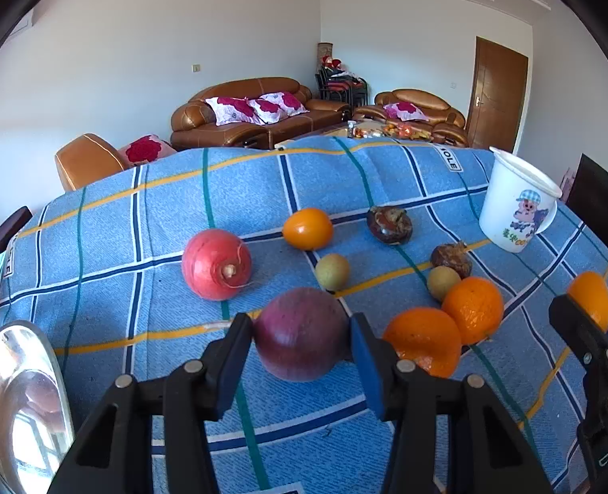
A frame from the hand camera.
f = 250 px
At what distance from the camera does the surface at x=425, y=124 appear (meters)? 2.57 meters
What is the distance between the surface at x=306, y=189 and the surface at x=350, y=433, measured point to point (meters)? 0.20 meters
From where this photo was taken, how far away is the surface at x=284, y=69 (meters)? 2.81 meters
